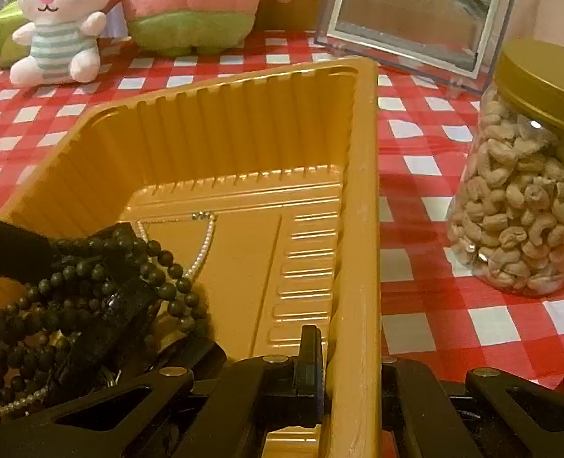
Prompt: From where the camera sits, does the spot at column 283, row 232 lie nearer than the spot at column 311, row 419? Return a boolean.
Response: False

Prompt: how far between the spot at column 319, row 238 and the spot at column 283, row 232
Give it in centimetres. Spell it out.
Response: Two centimetres

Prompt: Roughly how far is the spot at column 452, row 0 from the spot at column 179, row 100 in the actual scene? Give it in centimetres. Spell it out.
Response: Thirty-four centimetres

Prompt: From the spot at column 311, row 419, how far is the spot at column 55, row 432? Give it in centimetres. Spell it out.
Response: Five centimetres

